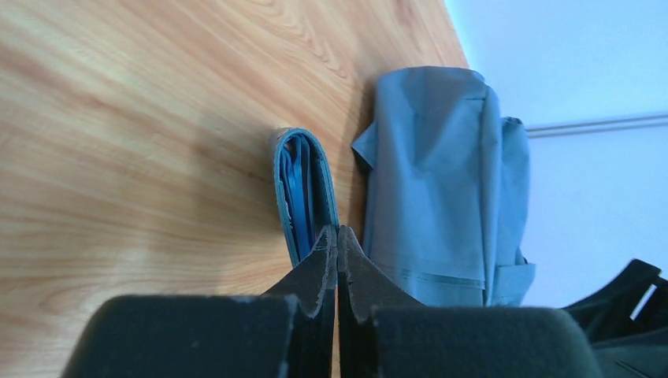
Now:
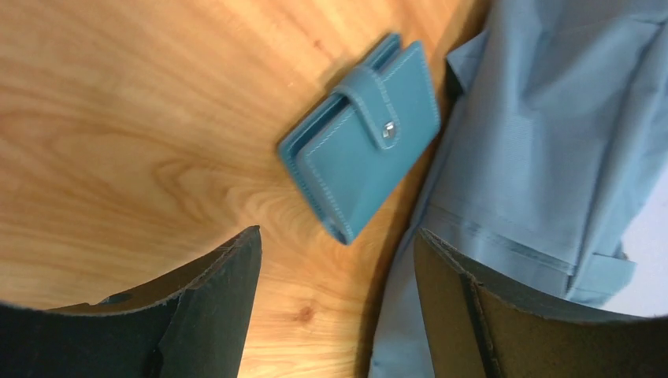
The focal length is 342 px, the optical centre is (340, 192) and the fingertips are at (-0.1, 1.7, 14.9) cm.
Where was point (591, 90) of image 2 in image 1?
[457, 150]
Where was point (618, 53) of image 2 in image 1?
[466, 121]
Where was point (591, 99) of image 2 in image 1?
[460, 156]
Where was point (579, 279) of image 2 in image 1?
[491, 290]
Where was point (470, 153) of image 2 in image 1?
[388, 215]
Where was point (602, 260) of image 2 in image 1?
[507, 269]
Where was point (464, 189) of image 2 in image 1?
[391, 244]
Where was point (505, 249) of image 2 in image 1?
[432, 282]
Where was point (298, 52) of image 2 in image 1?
[239, 184]
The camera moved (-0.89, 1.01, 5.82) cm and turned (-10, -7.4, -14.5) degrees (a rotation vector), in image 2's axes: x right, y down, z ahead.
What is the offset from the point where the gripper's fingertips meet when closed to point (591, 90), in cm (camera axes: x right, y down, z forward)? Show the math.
In image 1: (457, 150)
Lens distortion: small
Corrected for the turn = (457, 150) rotated by (10, 7.4, 14.5) degrees = (529, 124)
Parallax in x = 529 - 591 = -62 px
Pixels from centre = 529 - 340 = 189 px
Depth = (focal length * move right - pixels from centre * move ahead) / parallax = (342 * (-0.89) - 189 * 5.82) / (-62) = (-304.38 - 1099.98) / (-62) = -1404.36 / (-62) = 22.7 cm
Right of the camera ≈ 17.0 cm
Down from the camera ≈ -6.8 cm
From the fingertips = (right, down, depth) - fingertips = (17.0, -6.8, 22.7) - (-0.1, 1.7, 14.9) = (17.1, -8.5, 7.8) cm
If I closed now, would that point be between the fingertips? no
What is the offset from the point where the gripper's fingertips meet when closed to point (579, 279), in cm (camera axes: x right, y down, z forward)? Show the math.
In image 1: (491, 290)
Lens distortion: small
Corrected for the turn = (491, 290) rotated by (10, 7.4, 14.5) degrees = (515, 273)
Parallax in x = 515 - 579 = -64 px
Pixels from centre = 515 - 340 = 175 px
Depth = (focal length * move right - pixels from centre * move ahead) / parallax = (342 * (-0.89) - 175 * 5.82) / (-64) = (-304.38 - 1018.5) / (-64) = -1322.88 / (-64) = 20.7 cm
Right of the camera ≈ 14.7 cm
Down from the camera ≈ 5.4 cm
From the fingertips = (right, down, depth) - fingertips = (14.7, 5.4, 20.7) - (-0.1, 1.7, 14.9) = (14.8, 3.7, 5.8) cm
If I closed now, would that point be between the fingertips? no
